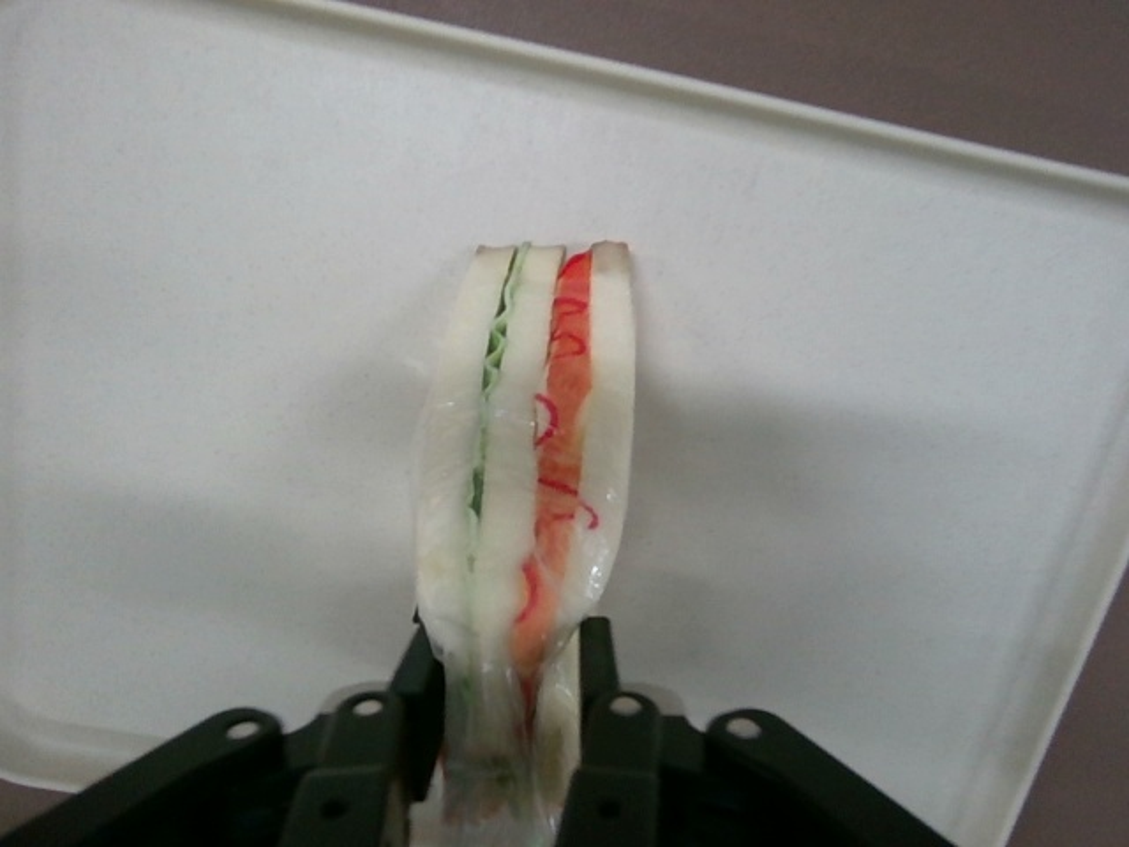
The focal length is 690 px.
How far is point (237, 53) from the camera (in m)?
0.194
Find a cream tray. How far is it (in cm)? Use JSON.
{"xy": [214, 318], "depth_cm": 21.2}
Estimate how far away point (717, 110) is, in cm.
19.9
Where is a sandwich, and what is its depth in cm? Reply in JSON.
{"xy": [523, 464], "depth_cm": 14.6}
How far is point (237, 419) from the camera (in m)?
0.220
